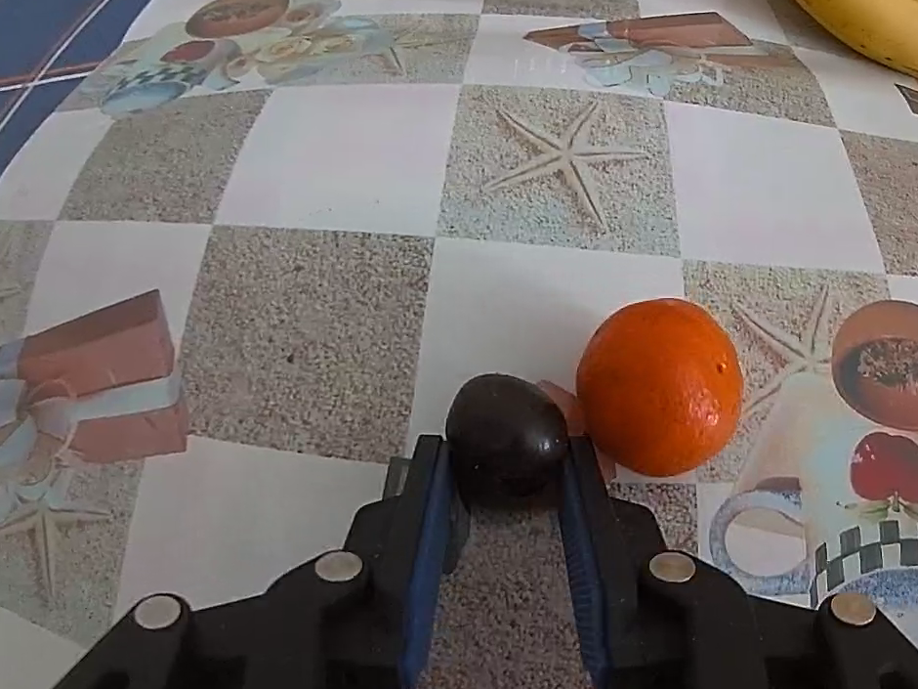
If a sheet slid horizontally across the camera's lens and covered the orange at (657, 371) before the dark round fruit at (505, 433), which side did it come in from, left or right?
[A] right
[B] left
A
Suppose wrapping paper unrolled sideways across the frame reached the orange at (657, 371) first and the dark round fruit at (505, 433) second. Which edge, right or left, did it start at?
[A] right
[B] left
A
